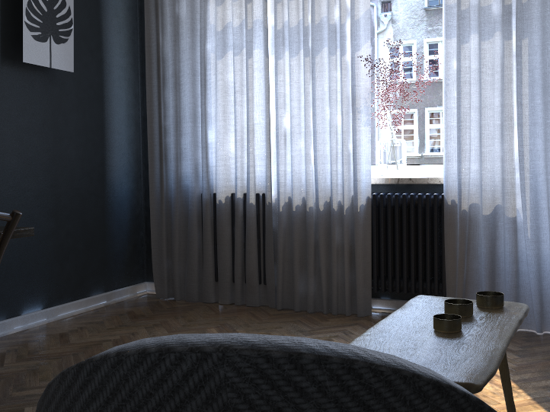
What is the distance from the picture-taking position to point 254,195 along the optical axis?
4356 millimetres

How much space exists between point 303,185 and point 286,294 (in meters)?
0.71

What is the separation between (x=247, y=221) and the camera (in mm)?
4378

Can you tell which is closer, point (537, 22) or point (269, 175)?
point (537, 22)

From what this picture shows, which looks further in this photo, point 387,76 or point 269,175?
point 269,175

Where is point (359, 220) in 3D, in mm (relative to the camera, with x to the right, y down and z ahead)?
(508, 86, 4029)

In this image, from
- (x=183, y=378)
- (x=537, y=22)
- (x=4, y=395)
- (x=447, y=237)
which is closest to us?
(x=183, y=378)

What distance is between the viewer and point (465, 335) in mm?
1489

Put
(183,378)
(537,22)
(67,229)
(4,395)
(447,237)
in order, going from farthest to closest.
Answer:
(67,229) → (447,237) → (537,22) → (4,395) → (183,378)

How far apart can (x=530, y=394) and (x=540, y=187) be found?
1315 millimetres

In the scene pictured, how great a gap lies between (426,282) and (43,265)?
2.29m

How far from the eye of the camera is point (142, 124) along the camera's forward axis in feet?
16.2

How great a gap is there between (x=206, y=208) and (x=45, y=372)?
67.2 inches

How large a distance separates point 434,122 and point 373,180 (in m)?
0.55

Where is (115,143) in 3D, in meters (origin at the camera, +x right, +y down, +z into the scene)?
(-1.10, -0.43, 4.69)

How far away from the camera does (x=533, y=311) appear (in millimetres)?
3618

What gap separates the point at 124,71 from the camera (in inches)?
188

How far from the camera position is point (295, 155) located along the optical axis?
4.19 m

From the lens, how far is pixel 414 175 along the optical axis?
4.28 meters

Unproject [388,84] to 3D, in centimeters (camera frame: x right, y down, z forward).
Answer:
(67, -71, 395)

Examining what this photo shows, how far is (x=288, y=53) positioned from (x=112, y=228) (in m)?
1.70

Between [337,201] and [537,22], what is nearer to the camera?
[537,22]

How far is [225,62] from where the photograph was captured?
4425 millimetres
